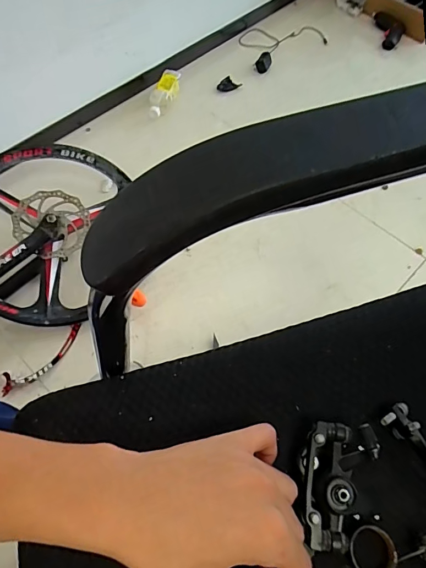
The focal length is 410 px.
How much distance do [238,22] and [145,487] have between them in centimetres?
152.5

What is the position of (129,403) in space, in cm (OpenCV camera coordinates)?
(-6.7, 9.7, 32.9)

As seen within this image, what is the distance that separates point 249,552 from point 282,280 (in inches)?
29.60

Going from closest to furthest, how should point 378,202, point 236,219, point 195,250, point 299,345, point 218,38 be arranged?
point 236,219
point 299,345
point 195,250
point 378,202
point 218,38

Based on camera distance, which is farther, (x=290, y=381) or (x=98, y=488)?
(x=290, y=381)

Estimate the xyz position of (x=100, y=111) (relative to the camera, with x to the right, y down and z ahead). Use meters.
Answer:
(-0.337, -0.516, 1.218)

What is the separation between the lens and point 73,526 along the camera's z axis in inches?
8.10

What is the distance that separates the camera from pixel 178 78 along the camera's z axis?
124.8cm

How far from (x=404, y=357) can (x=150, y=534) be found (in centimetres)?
25.6

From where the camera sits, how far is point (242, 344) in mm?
373

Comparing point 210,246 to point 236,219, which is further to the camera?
point 210,246

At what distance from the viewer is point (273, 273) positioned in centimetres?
94.7

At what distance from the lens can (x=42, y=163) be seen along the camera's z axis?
1040mm

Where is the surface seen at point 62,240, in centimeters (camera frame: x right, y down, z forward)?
(-32.9, -9.6, 88.9)

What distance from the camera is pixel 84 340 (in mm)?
872

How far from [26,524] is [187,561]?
84 mm

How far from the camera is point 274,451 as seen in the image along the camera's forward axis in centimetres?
29.0

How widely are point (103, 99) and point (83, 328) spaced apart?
716 millimetres

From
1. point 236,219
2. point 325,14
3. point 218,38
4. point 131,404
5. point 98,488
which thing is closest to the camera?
point 236,219

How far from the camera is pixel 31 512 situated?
0.674 feet

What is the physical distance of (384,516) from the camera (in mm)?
302

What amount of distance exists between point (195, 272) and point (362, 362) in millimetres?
617

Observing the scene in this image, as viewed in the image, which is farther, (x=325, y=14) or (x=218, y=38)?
(x=325, y=14)
